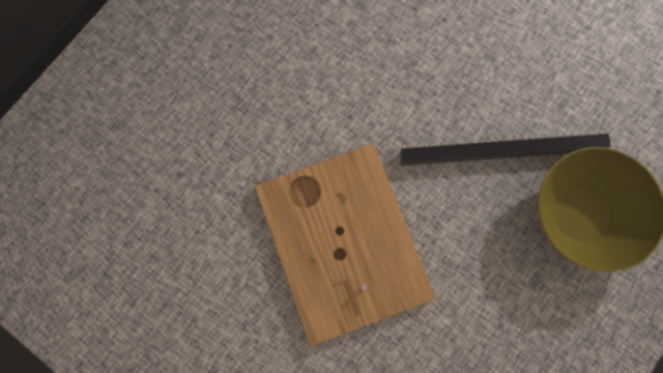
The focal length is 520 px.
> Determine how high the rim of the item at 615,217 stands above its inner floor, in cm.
5.0
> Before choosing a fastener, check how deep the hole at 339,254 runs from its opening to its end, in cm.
1.3
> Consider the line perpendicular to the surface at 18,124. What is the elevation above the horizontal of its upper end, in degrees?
90
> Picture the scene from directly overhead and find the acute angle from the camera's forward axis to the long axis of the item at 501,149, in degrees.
89
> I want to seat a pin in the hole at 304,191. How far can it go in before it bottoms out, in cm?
1.3
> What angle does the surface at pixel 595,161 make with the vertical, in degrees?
33
